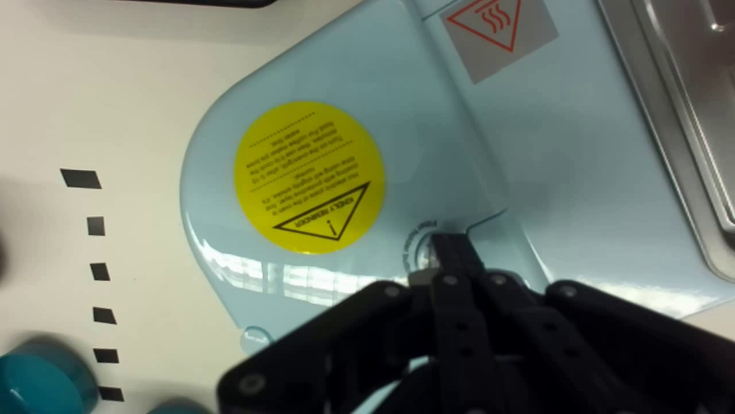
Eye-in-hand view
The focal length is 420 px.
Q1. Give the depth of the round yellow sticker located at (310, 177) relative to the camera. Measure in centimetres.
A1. 18.1 cm

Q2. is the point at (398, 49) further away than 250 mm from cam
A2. No

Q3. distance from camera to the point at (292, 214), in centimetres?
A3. 18.6 cm

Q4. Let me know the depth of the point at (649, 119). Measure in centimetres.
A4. 16.1 cm

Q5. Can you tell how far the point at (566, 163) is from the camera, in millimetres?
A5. 168 mm

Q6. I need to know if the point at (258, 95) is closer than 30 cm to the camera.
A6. Yes

